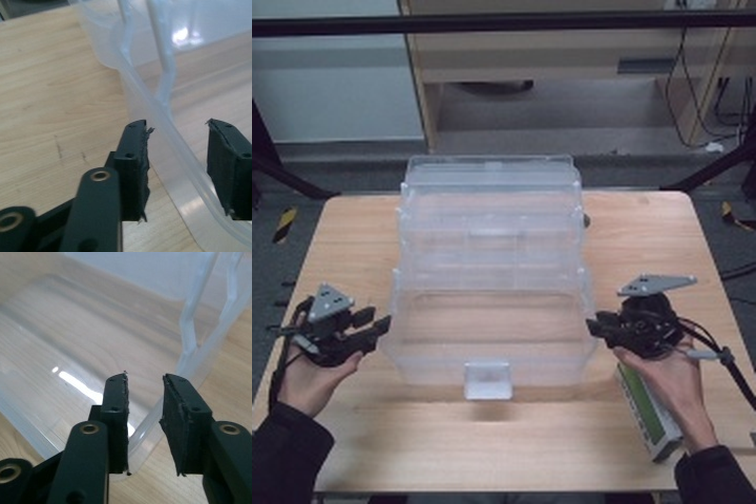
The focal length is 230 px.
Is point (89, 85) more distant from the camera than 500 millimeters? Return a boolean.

false

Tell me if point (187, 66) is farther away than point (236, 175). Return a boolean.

true

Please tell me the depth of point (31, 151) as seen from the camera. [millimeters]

around 245 millimeters

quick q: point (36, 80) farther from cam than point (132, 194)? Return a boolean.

true

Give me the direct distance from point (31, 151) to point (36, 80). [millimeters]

around 104 millimeters

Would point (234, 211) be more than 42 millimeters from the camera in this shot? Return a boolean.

true

